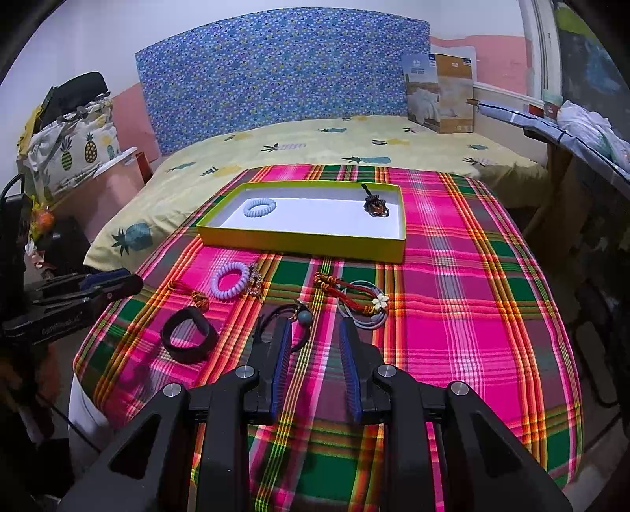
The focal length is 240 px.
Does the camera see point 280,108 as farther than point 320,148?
Yes

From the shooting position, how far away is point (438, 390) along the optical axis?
7.0 centimetres

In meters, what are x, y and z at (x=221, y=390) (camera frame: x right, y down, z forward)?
(-0.029, 0.040, 0.065)

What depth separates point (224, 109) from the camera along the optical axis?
1.205m

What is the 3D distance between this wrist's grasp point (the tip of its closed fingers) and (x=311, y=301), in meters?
0.112

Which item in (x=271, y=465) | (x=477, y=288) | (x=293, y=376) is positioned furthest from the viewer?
(x=477, y=288)

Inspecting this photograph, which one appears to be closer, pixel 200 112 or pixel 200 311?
pixel 200 311

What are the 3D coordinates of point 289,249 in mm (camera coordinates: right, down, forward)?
(-29, -18, 293)

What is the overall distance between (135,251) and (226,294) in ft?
1.949

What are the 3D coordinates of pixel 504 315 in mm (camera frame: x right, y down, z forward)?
(202, 54, 193)

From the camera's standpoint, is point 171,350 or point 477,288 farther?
point 477,288

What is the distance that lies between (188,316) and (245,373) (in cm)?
19.1

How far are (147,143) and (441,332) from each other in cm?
177.1

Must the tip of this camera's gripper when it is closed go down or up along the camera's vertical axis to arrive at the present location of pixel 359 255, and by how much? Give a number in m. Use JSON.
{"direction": "up", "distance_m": 0.047}

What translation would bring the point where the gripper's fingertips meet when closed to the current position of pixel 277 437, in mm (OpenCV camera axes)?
(-27, 88, 12)

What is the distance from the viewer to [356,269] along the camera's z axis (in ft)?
0.877

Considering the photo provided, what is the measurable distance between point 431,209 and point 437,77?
120.4 cm

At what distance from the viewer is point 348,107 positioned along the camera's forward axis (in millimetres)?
1337

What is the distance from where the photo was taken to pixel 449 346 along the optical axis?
7.17 inches

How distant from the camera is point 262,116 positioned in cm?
129.1

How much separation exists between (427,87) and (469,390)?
1597 mm

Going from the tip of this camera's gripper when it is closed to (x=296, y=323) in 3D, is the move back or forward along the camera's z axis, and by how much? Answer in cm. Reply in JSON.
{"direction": "forward", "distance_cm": 9.2}

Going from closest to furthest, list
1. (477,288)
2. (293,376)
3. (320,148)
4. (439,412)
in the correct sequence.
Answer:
(439,412) < (293,376) < (477,288) < (320,148)

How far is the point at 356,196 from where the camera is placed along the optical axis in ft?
1.245

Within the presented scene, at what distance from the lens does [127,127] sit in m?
1.015

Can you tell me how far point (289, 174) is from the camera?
0.506m

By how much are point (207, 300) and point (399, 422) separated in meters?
0.241
